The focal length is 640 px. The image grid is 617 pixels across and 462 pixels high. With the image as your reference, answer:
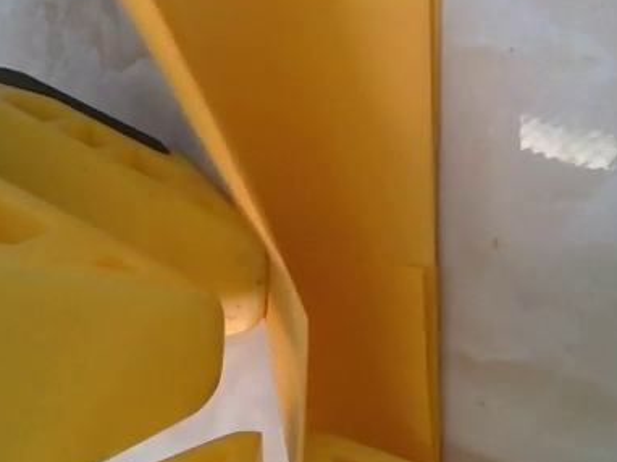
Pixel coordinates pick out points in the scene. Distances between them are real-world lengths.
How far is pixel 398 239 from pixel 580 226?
0.025 meters

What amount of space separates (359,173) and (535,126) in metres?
0.027

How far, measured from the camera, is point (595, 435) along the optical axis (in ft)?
0.236

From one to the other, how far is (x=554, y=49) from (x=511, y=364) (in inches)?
1.49

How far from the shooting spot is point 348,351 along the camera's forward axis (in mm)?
95

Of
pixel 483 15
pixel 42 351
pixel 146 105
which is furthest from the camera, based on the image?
pixel 146 105

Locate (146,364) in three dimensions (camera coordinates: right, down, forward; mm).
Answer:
(-18, 15, 70)

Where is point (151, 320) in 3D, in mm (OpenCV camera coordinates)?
(-17, 10, 69)

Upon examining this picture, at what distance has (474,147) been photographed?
82mm

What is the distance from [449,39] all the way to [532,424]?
0.050 m

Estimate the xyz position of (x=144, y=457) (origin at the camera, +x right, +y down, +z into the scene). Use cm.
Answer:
(-3.7, 5.1, 14.3)

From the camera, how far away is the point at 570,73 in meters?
0.074

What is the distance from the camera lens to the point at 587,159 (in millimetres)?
72

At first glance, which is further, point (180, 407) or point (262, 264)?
point (262, 264)

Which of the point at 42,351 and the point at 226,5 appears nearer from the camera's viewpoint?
the point at 42,351

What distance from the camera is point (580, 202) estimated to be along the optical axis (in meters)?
0.073

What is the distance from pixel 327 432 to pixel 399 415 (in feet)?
0.044

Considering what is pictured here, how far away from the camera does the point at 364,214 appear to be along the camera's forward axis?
0.309ft

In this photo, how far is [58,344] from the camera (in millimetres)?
62

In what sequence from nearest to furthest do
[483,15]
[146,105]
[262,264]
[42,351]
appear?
1. [42,351]
2. [483,15]
3. [262,264]
4. [146,105]

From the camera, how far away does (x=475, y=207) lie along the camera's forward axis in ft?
0.270

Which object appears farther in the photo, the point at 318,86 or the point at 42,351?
the point at 318,86
